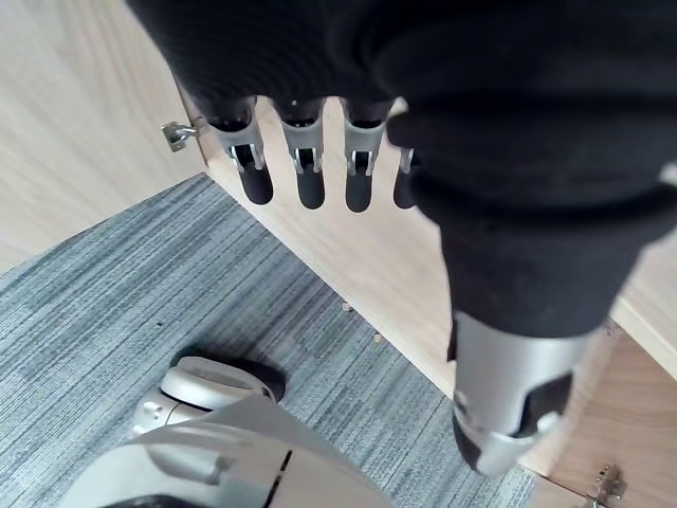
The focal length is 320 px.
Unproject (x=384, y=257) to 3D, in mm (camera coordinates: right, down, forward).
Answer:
(67, -9, 585)

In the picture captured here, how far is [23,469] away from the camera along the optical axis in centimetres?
46.0

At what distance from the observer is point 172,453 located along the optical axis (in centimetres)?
12.0

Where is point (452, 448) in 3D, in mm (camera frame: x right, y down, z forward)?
(192, 342, 592)

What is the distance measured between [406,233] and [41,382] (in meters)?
0.638

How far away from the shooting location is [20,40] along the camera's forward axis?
0.808ft

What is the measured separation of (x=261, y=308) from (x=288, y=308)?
4.7cm

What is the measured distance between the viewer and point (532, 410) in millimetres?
65

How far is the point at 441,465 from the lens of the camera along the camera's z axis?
58.0 centimetres

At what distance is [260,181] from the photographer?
163mm

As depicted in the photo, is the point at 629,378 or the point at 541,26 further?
the point at 629,378

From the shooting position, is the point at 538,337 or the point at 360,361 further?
the point at 360,361

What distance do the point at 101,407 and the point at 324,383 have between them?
0.348 m

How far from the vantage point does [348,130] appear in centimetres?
13.9

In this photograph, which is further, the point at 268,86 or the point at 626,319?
the point at 626,319

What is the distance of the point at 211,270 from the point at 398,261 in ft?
1.111

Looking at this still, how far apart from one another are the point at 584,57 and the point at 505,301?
0.036m

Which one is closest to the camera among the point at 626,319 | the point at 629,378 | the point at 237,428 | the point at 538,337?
the point at 538,337

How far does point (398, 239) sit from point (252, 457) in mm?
507

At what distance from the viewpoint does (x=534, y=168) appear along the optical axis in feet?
0.122

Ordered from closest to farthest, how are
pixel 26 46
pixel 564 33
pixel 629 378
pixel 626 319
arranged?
pixel 564 33, pixel 626 319, pixel 26 46, pixel 629 378

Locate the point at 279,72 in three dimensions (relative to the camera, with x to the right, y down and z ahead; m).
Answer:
(-0.014, -0.038, 0.064)

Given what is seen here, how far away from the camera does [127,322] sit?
0.529 metres
